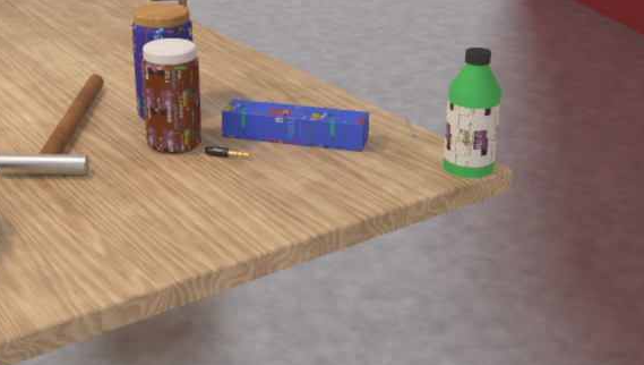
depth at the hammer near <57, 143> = 1.2 m
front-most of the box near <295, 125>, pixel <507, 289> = the box near <295, 125>
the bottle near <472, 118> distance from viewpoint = 1.2 m
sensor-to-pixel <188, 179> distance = 1.2 m
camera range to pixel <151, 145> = 1.2 m
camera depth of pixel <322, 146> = 1.3 m
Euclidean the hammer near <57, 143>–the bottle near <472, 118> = 0.5 m
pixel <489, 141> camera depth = 1.2 m
